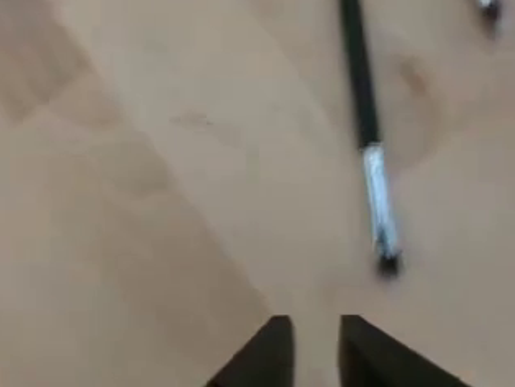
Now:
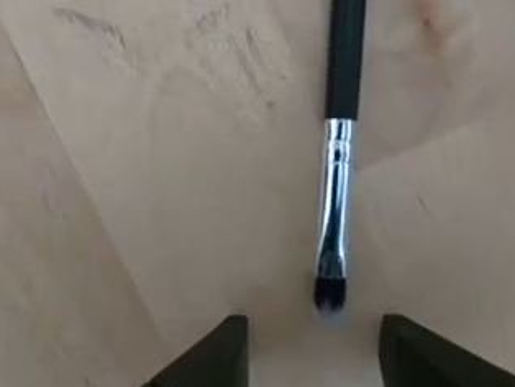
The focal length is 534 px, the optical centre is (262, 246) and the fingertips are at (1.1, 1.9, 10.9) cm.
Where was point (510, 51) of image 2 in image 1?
[472, 83]
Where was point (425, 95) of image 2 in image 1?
[424, 123]
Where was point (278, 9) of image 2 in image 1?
[318, 95]
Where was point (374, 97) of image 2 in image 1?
[390, 132]
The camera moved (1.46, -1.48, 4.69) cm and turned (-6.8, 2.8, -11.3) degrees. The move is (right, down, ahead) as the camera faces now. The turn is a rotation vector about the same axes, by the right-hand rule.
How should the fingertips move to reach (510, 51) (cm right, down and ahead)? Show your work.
Match in image 1: (472, 83)
Lens distortion: small
Without the rotation = (472, 83) rotated by (6.8, -2.8, 11.3) degrees = (485, 59)
Disparity in x = 485 − 510 = -25 px
Pixels from centre = 485 − 262 = 223 px
Depth = (focal length × move right − pixels from centre × move ahead) ÷ disparity = (534 × 1.46 − 223 × 4.69) ÷ (-25) = (779.64 − 1045.87) ÷ (-25) = -266.23 ÷ (-25) = 10.6 cm
Right of the camera = (x − centre x) × depth ÷ focal length = (510 − 262) × 10.6 ÷ 534 = 4.9 cm
Down from the camera = (y − centre y) × depth ÷ focal length = (51 − 246) × 10.6 ÷ 534 = -3.9 cm
From the fingertips = (right, down, depth) − fingertips = (4.9, -3.9, 10.6) − (1.1, 1.9, 10.9) = (3.8, -5.8, -0.3) cm
Is that point where the fingertips would close? no
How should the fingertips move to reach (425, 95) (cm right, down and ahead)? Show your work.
Match in image 1: (424, 123)
Lens distortion: small
Without the rotation = (424, 123) rotated by (6.8, -2.8, 11.3) degrees = (428, 90)
Disparity in y = 90 − 95 = -5 px, too small to triangulate
Depth ≈ 10.2 cm
Right of the camera = (x − centre x) × depth ÷ focal length = (425 − 262) × 10.2 ÷ 534 = 3.1 cm
Down from the camera = (y − centre y) × depth ÷ focal length = (95 − 246) × 10.2 ÷ 534 = -2.9 cm
From the fingertips = (right, down, depth) − fingertips = (3.1, -2.9, 10.2) − (1.1, 1.9, 10.9) = (2.0, -4.8, -0.7) cm
Is that point where the fingertips would close? no
